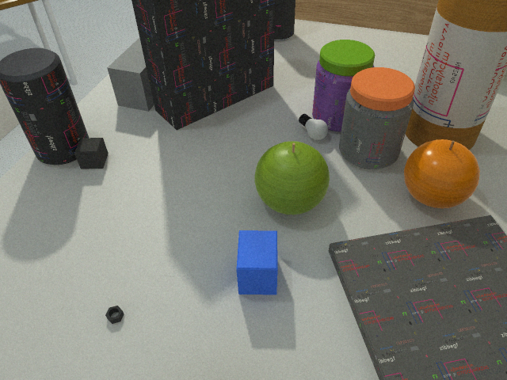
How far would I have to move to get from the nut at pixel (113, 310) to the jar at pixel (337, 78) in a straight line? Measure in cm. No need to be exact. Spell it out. thirty-five centimetres
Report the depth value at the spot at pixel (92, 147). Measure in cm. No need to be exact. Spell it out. fifty-one centimetres
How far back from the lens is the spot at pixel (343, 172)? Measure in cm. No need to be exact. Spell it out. fifty-one centimetres
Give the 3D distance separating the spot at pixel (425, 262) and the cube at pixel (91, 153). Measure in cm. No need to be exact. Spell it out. thirty-eight centimetres
